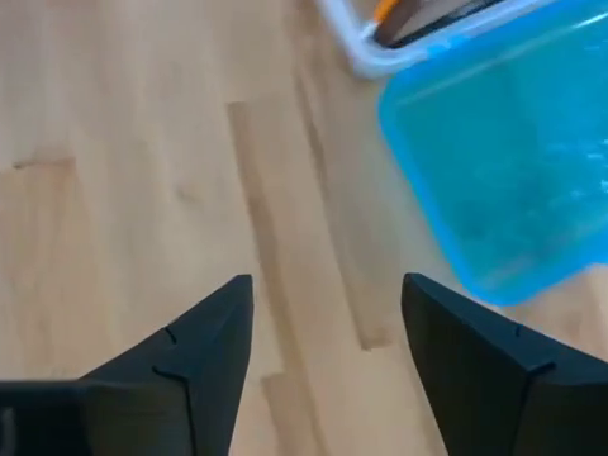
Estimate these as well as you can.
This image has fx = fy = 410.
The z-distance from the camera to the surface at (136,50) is 22.9 centimetres.
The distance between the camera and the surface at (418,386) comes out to 22.4 centimetres.
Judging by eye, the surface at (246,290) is 9.4 centimetres from the camera.
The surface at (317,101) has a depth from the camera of 23.6 centimetres.
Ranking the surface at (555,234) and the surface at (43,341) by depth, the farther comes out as the surface at (555,234).
